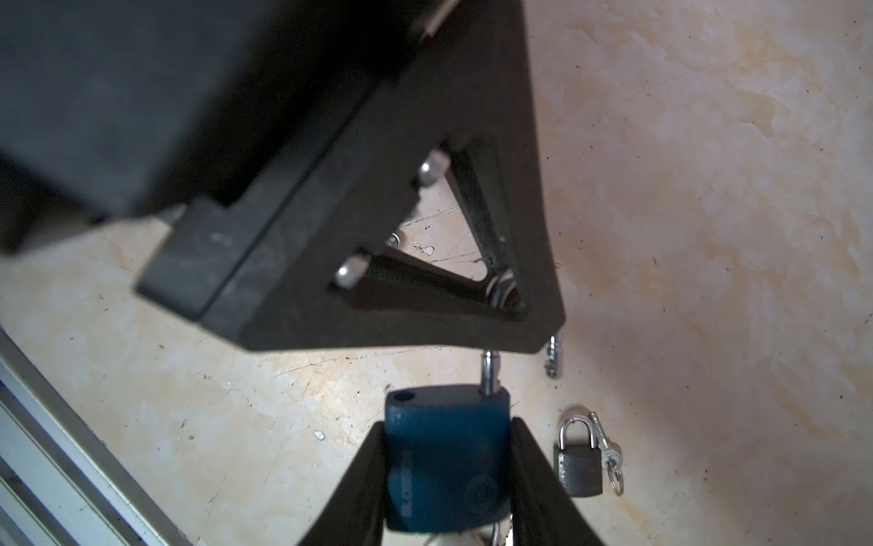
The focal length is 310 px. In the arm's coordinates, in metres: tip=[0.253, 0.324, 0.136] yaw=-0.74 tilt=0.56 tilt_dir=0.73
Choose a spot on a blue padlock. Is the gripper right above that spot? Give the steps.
Blue padlock: at (447, 425)
Spot straight below the gripper: (438, 442)
Gap right in the image ≈ 0.002 m
Gap up in the image ≈ 0.010 m
Image right, in the arm's axes = (cos(yaw), sin(yaw)) = (cos(-0.74), sin(-0.74)) = (0.738, -0.674)
Image up, in the arm's axes = (-sin(yaw), cos(yaw)) = (0.674, 0.738)
Move = gap right × image right + gap up × image up = 0.002 × (0.738, -0.674) + 0.010 × (0.674, 0.738) = (0.008, 0.006) m
New position = tip + move = (0.253, 0.324) + (0.008, 0.006) = (0.261, 0.330) m
Length of the move = √(0.008² + 0.006²) = 0.010 m
Lined up (within 0.02 m)? 0.010 < 0.02, so yes
